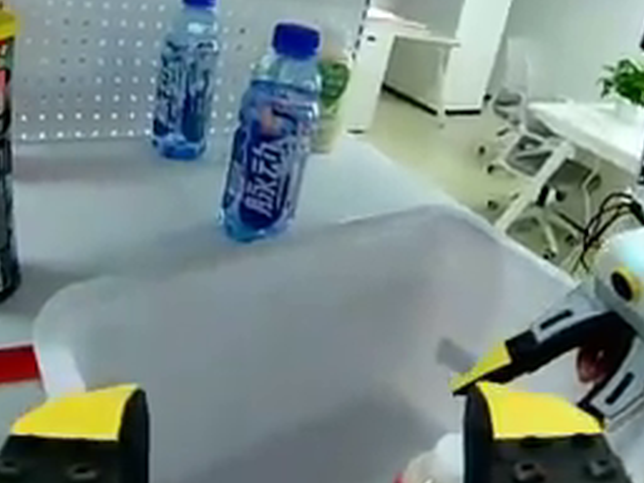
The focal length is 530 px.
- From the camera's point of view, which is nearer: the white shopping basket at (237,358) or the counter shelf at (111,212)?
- The white shopping basket.
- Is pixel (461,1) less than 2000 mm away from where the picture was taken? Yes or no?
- no
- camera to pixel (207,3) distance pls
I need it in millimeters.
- The depth is 551 mm.
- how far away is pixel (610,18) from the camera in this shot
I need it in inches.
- About 160.2 in.
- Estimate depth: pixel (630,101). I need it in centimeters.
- Approximately 246.9 cm.
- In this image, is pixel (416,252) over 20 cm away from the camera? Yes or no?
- yes
